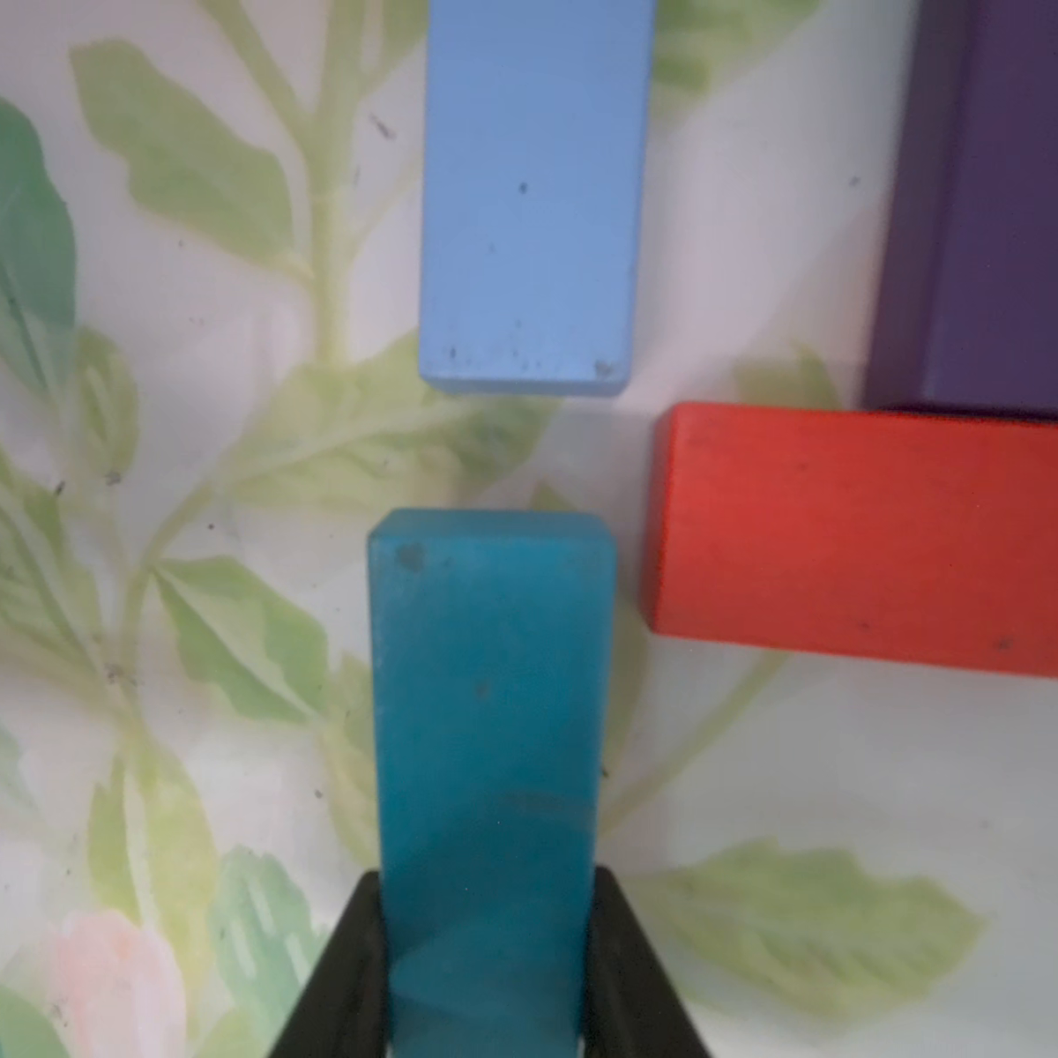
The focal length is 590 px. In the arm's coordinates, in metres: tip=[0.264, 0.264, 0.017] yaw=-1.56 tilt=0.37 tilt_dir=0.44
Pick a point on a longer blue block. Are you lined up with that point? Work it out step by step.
Longer blue block: at (530, 711)
Spot straight below the gripper: (486, 888)
Error right in the picture: about 0.008 m
Error up in the picture: about 0.035 m
Picture right, in the arm's axes = (cos(yaw), sin(yaw)) = (cos(-1.56), sin(-1.56)) = (0.011, -1.000)
Picture up, in the arm's axes = (-sin(yaw), cos(yaw)) = (1.000, 0.011)
Move = error right * picture right + error up * picture up = 0.008 * (0.011, -1.000) + 0.035 * (1.000, 0.011) = (0.035, -0.008) m
New position = tip + move = (0.264, 0.264) + (0.035, -0.008) = (0.299, 0.256) m
Distance to move = sqrt(0.035^2 + (-0.008)^2) = 0.036 m
Lined up (within 0.02 m)? 0.036 >= 0.02, so no
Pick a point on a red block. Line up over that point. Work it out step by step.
Red block: at (900, 538)
Spot straight below the gripper: (486, 888)
Error right in the picture: about 0.054 m
Error up in the picture: about 0.055 m
Picture right, in the arm's axes = (cos(yaw), sin(yaw)) = (cos(-1.56), sin(-1.56)) = (0.011, -1.000)
Picture up, in the arm's axes = (-sin(yaw), cos(yaw)) = (1.000, 0.011)
Move = error right * picture right + error up * picture up = 0.054 * (0.011, -1.000) + 0.055 * (1.000, 0.011) = (0.056, -0.053) m
New position = tip + move = (0.264, 0.264) + (0.056, -0.053) = (0.320, 0.211) m
Distance to move = sqrt(0.056^2 + (-0.053)^2) = 0.077 m
Lined up to begin with (within 0.02 m)? 0.077 >= 0.02, so no
